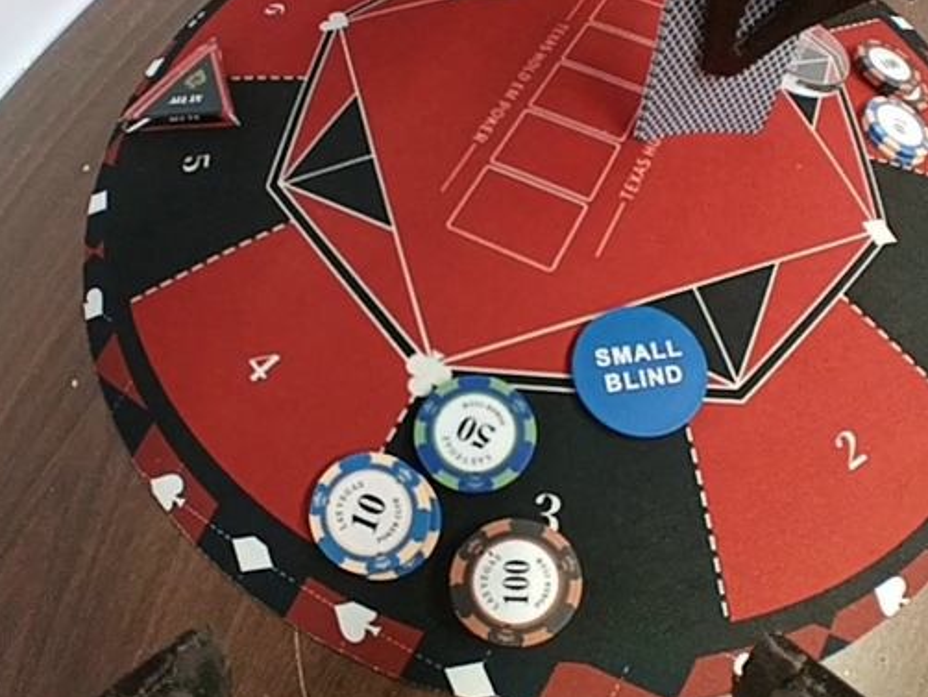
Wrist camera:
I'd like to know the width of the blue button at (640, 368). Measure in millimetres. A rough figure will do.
48 mm

